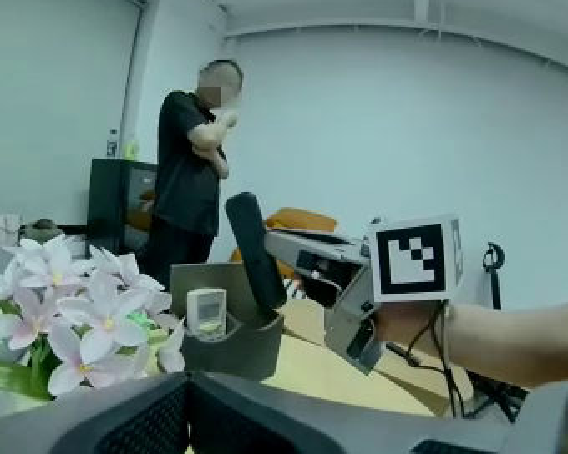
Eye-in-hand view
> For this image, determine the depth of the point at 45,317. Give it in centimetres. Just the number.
12.1
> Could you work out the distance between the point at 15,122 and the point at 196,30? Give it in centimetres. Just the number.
192.9
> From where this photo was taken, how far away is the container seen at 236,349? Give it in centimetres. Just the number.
29.8
